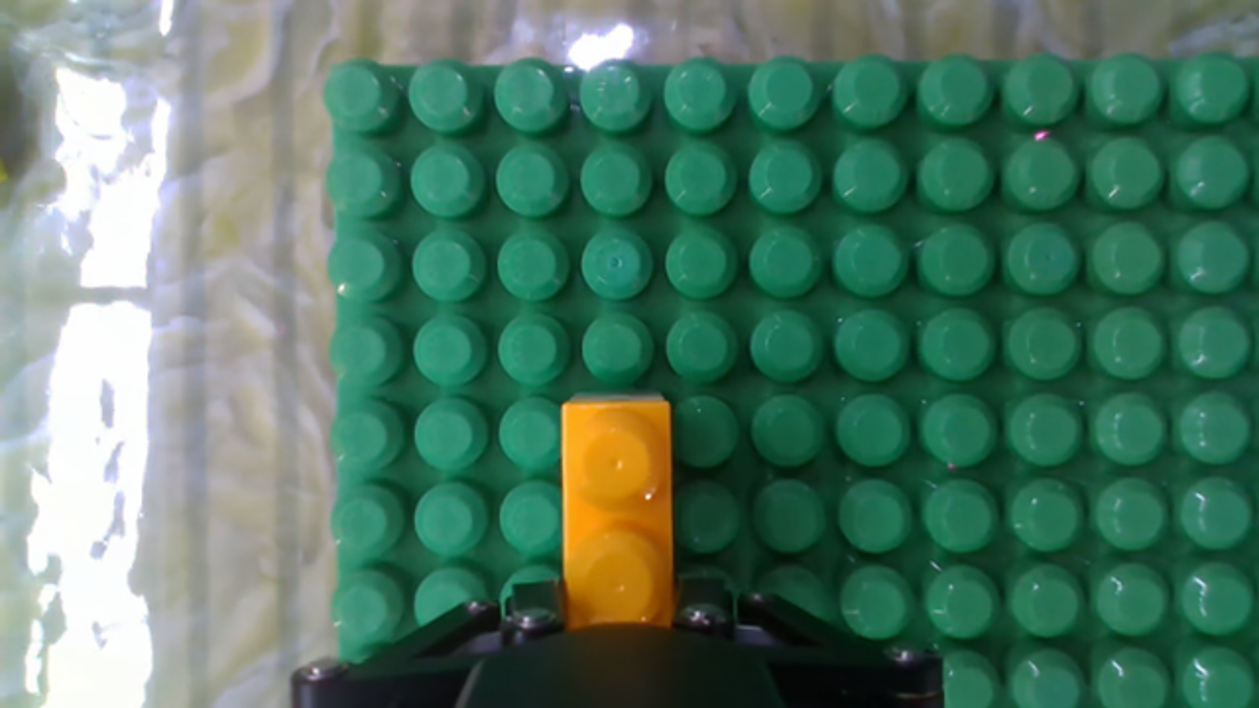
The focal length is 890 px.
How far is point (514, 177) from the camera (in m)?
0.330
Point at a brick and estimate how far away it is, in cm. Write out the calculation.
Position in the image: (618, 490)
Endpoints: (564, 512), (674, 510)
Apparent size = √((674 − 564)² + (512 − 510)²) = 110 px
Actual size ≈ 3.1 cm
Depth = focal length × actual size ÷ apparent size = 890 × 3.1 ÷ 110 = 25.1 cm
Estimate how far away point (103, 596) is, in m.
0.391
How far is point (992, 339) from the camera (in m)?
0.329
